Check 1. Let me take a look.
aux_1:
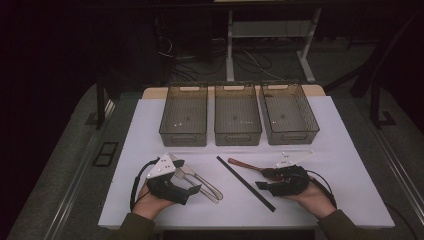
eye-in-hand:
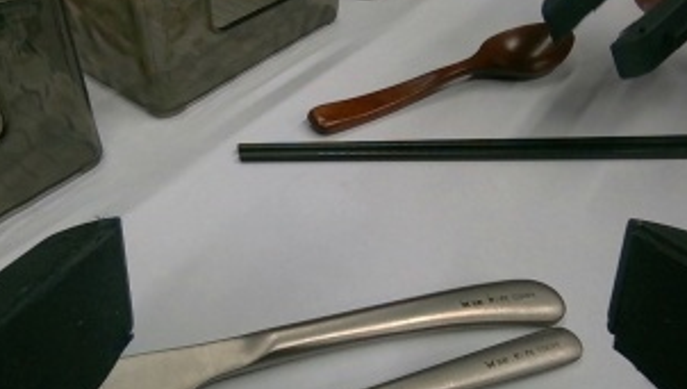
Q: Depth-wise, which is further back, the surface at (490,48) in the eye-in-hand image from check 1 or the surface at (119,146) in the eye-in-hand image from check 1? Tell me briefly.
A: I'd go with the surface at (490,48) in the eye-in-hand image from check 1.
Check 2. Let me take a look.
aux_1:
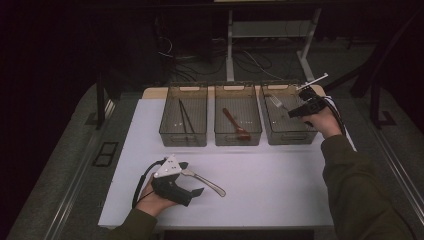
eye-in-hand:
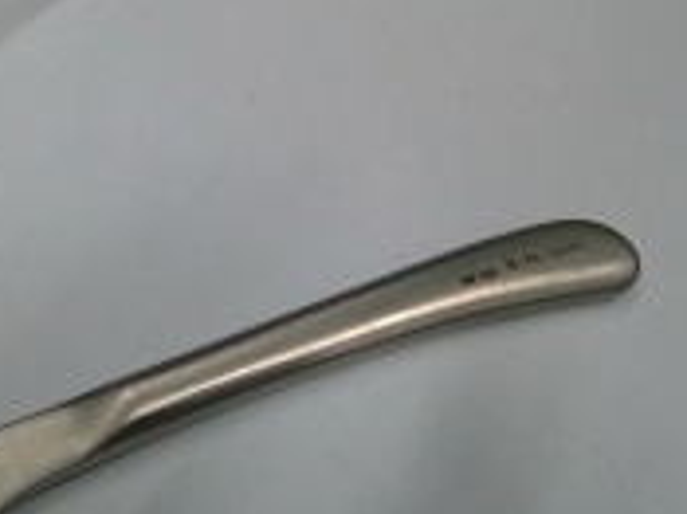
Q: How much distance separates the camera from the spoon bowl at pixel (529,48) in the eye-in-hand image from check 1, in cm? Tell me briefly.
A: That's 28.4 centimeters.
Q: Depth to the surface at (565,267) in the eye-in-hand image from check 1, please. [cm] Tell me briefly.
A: It's 20.2 centimeters away.
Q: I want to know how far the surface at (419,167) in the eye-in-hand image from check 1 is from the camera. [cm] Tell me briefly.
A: About 23.4 centimeters from the camera.
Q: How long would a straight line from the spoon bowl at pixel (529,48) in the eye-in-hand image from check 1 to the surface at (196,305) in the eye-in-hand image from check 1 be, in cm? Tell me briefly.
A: My estimate is 22.8 centimeters.
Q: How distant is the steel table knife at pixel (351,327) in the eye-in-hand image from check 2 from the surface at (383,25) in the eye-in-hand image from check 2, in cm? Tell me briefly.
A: 9.4 centimeters
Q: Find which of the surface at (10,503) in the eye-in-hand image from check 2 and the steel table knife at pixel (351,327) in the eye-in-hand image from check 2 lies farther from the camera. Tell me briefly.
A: The steel table knife at pixel (351,327) in the eye-in-hand image from check 2 is deeper.
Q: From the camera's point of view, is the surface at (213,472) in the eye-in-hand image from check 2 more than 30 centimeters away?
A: No
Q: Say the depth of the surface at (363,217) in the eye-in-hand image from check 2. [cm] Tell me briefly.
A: Roughly 18.1 centimeters.
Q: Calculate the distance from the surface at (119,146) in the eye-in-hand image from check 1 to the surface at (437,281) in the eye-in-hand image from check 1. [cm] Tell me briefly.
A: roughly 15.2 centimeters
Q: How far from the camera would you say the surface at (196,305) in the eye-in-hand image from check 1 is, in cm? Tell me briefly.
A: Looks like 17.0 centimeters.
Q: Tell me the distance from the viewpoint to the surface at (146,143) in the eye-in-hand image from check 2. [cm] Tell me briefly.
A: I'd say 18.3 centimeters.
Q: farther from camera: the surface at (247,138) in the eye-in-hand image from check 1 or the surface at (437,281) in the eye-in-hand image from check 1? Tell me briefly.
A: That would be the surface at (247,138) in the eye-in-hand image from check 1.
